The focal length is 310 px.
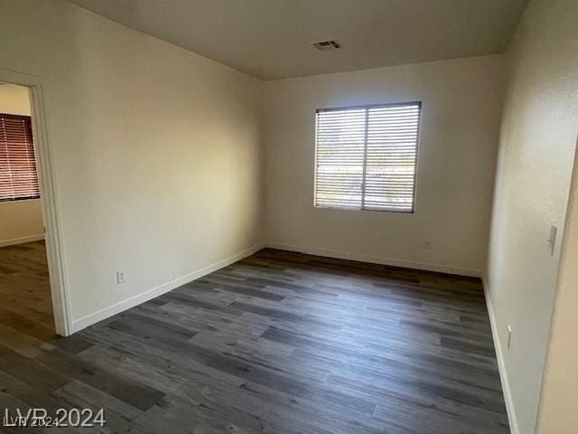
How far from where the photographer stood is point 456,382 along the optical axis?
7.11 feet

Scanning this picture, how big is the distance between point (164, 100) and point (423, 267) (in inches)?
157

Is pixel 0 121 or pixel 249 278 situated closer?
pixel 249 278

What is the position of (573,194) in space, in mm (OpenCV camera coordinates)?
(1084, -84, 1196)

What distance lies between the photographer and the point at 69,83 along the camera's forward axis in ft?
8.70

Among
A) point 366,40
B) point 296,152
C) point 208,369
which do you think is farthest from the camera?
point 296,152

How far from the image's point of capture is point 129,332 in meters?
2.82

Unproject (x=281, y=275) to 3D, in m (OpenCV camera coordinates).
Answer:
(-0.10, 0.80, 4.30)

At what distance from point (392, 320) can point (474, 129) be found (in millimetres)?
2645

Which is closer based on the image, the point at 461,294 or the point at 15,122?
the point at 461,294

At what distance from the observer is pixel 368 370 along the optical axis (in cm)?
230

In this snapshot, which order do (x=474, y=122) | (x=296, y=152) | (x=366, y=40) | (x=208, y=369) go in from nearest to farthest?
(x=208, y=369)
(x=366, y=40)
(x=474, y=122)
(x=296, y=152)

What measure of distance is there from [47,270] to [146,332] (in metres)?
2.67

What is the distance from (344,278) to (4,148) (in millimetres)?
6492

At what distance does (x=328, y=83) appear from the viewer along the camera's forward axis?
184 inches

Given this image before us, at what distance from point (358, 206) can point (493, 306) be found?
7.44 ft

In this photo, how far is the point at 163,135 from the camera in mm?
3500

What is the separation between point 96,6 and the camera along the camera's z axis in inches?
104

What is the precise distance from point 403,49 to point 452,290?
2871 millimetres

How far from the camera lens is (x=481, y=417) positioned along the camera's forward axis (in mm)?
1870

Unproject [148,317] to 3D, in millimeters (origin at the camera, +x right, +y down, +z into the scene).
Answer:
(-1383, 991, 3096)

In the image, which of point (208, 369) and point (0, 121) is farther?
point (0, 121)

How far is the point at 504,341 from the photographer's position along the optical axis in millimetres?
2303
